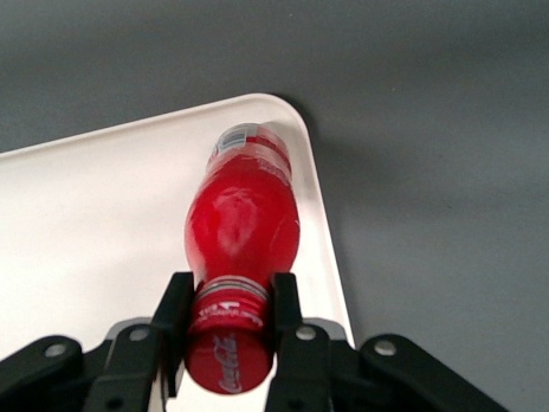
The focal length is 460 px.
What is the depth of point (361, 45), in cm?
30.4
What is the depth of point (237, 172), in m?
0.197
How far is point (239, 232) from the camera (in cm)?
16.5
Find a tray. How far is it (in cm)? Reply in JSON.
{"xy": [2, 251], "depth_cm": 35.1}
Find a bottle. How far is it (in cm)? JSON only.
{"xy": [241, 224], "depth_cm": 16.9}
